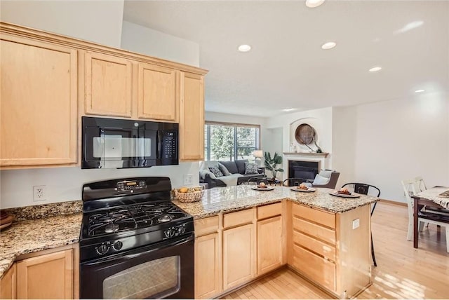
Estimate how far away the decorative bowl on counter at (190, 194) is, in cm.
213.1
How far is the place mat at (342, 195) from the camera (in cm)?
236.5
